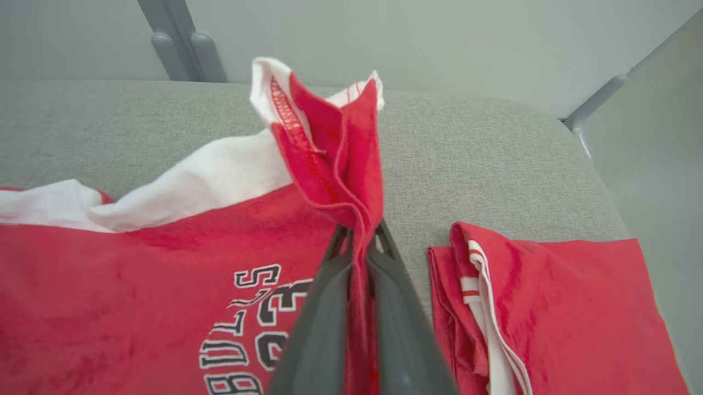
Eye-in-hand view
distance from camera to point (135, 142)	226 millimeters
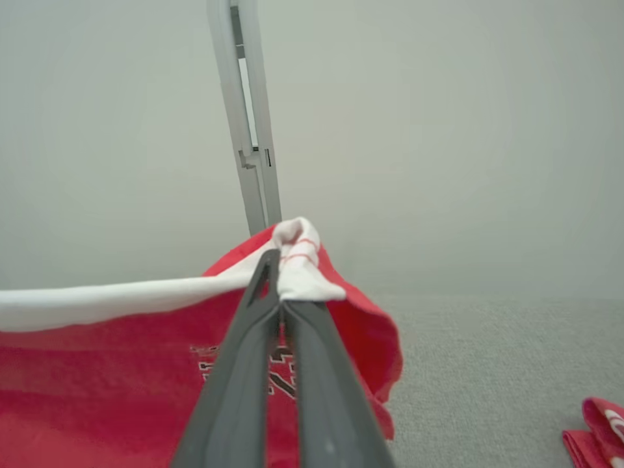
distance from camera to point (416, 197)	640 millimeters
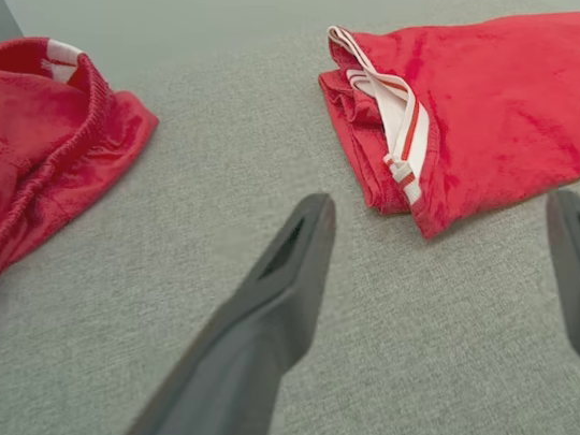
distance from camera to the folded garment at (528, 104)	269 millimeters
